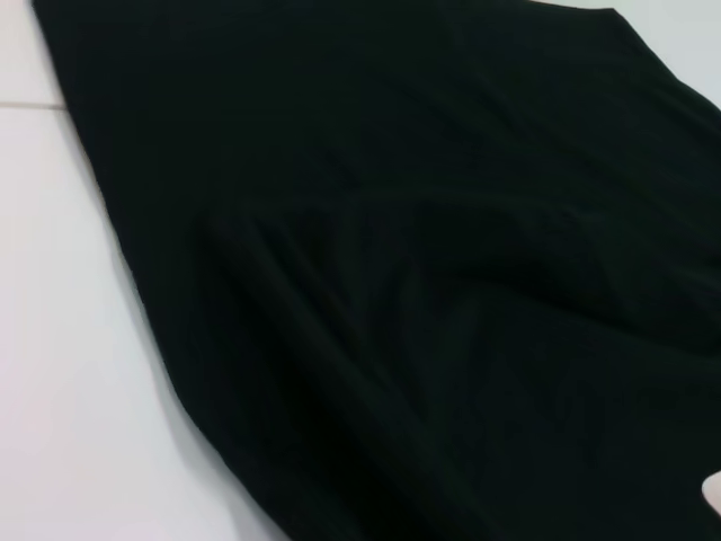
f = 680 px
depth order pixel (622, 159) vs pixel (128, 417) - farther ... Pixel (622, 159)
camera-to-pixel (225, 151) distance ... 0.323 m
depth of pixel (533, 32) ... 0.541 m
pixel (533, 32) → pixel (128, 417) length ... 0.452 m
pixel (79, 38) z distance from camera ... 0.339 m
